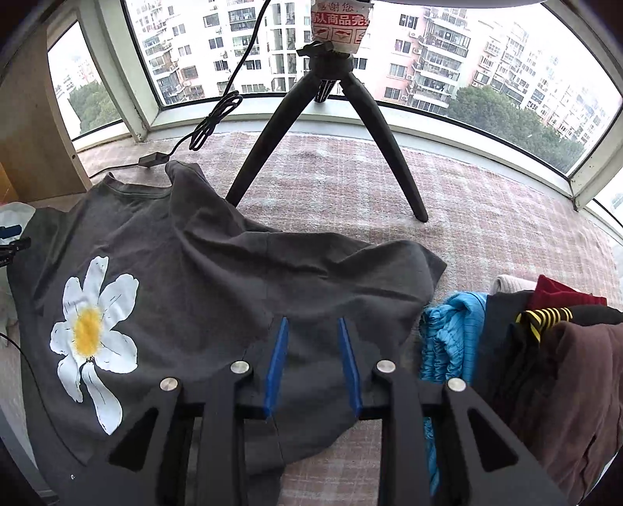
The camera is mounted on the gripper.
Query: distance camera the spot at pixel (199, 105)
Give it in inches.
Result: 11.5 inches
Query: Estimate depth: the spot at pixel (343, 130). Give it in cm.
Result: 26.3 centimeters
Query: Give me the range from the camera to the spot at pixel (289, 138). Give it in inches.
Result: 10.0 inches
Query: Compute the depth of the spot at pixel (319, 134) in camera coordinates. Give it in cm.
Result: 25.8 centimeters
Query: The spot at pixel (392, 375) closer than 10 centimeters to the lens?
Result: Yes
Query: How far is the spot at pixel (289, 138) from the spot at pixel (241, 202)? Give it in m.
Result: 0.101 meters
